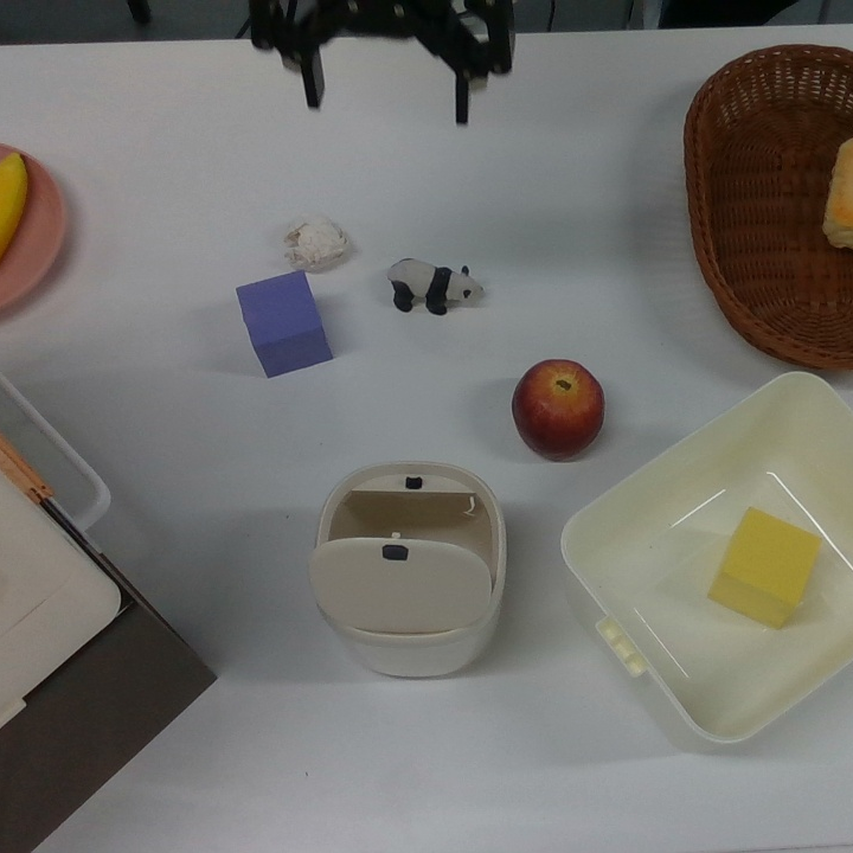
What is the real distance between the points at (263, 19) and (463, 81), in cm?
11.7
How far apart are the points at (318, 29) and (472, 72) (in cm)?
9.0
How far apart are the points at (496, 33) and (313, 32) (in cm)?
10.4
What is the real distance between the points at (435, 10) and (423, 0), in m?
0.008
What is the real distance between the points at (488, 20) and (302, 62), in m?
0.118
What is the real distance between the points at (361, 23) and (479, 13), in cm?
6.8
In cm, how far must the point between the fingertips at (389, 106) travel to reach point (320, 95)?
4.3
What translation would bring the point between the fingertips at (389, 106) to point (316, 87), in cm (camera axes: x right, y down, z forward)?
-4.2, -0.7, -1.5
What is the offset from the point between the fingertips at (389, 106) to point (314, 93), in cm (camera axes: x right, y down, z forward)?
-4.4, -0.3, -1.5
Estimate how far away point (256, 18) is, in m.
0.595
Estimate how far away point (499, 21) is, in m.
0.580
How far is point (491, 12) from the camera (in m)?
0.575
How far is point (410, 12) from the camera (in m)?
0.572
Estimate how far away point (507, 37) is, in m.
0.613
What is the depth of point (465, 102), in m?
0.638
